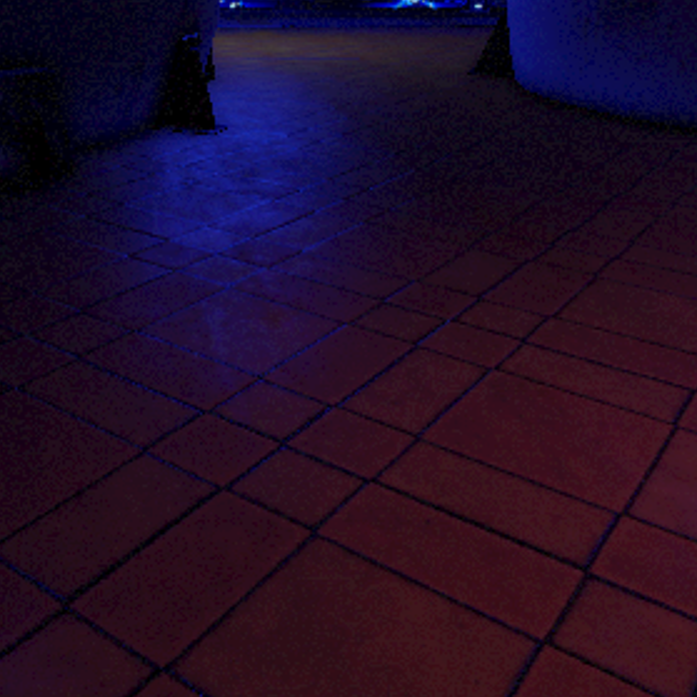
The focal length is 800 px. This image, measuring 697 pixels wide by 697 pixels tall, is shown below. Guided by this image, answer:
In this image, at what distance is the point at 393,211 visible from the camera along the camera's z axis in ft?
22.8

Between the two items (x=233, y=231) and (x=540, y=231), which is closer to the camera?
(x=233, y=231)

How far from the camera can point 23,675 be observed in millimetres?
2228

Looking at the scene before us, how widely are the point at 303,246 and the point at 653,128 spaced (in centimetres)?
625

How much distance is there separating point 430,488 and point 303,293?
212cm

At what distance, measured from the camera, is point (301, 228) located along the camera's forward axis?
20.9ft

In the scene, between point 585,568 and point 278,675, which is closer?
point 278,675

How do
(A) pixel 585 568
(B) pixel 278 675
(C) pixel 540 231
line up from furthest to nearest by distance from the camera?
(C) pixel 540 231, (A) pixel 585 568, (B) pixel 278 675

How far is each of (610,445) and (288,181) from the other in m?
4.55

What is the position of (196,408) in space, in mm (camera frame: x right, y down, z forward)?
(-752, 301, 3786)

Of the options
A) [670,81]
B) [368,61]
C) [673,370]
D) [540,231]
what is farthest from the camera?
[368,61]

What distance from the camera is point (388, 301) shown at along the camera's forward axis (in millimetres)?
5211

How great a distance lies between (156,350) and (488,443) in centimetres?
179

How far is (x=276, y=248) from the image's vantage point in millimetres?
5929

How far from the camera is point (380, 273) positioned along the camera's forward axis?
18.5ft

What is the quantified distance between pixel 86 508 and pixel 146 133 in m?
6.88

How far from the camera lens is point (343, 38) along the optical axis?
59.0 feet

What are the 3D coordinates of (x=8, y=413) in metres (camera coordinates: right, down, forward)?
(-1.62, 0.31, 3.56)

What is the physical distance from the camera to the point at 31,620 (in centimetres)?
243

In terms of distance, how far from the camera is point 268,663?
7.97 ft

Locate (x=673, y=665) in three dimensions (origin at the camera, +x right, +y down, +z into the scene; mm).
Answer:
(1001, 1026, 2684)

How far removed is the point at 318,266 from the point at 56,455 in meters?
2.78

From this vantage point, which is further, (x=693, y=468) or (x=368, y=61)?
(x=368, y=61)
